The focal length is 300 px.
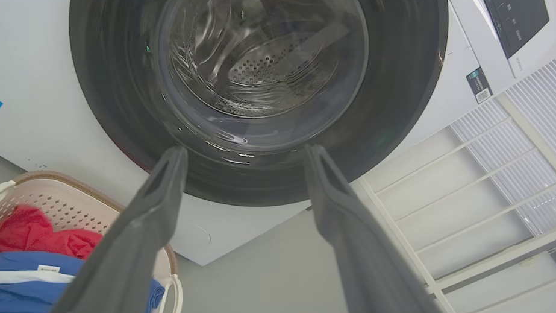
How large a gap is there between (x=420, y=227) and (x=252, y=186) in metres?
1.700

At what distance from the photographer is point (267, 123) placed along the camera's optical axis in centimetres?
52.6

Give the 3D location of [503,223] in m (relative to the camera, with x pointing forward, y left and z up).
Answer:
(1.713, -1.248, -0.369)

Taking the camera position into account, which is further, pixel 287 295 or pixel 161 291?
pixel 287 295

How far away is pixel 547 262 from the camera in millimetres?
1621

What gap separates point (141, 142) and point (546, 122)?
2044mm

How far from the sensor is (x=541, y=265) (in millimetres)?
1631

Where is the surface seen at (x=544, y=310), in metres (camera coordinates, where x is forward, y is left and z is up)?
(1.626, -1.400, -0.809)

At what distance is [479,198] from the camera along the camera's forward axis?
1.762m

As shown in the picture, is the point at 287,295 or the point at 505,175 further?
the point at 505,175

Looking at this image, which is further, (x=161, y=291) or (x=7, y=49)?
(x=161, y=291)

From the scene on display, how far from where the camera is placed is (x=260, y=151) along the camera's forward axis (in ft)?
1.687

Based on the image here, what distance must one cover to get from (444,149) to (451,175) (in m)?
0.161

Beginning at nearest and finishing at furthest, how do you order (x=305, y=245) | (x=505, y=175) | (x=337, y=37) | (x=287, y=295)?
(x=337, y=37) → (x=287, y=295) → (x=305, y=245) → (x=505, y=175)

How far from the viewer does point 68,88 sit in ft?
1.356

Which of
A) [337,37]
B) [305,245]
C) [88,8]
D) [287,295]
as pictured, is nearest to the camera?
[88,8]

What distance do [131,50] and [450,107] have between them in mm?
502

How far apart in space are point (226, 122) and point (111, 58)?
0.208m

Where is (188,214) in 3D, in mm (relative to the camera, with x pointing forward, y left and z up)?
(606, 185, -119)

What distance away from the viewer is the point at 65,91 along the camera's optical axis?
416 millimetres

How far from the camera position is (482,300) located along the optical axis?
1.743 meters

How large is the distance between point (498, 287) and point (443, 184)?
611 mm

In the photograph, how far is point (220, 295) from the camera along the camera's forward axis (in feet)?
2.533
